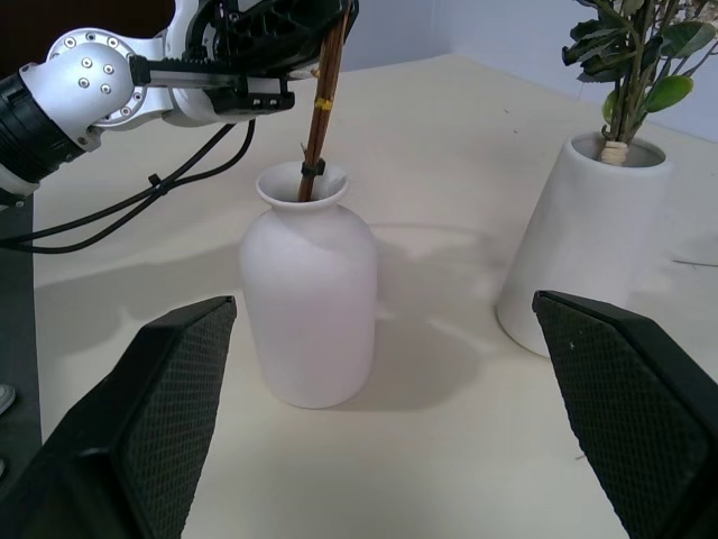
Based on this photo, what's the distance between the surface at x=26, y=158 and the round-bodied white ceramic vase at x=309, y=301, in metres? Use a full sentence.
The surface at x=26, y=158 and the round-bodied white ceramic vase at x=309, y=301 are 0.195 m apart.

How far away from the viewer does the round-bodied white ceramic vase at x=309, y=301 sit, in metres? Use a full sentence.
The round-bodied white ceramic vase at x=309, y=301 sits 0.209 m from the camera.

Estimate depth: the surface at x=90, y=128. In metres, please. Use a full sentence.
By my estimate, the surface at x=90, y=128 is 0.267 m from the camera.

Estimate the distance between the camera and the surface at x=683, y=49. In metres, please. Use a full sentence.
Relative to the camera, the surface at x=683, y=49 sits at a depth of 0.207 m.

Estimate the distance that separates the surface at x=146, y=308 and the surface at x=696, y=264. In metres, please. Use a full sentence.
Taking depth into account, the surface at x=146, y=308 and the surface at x=696, y=264 are 0.444 m apart.

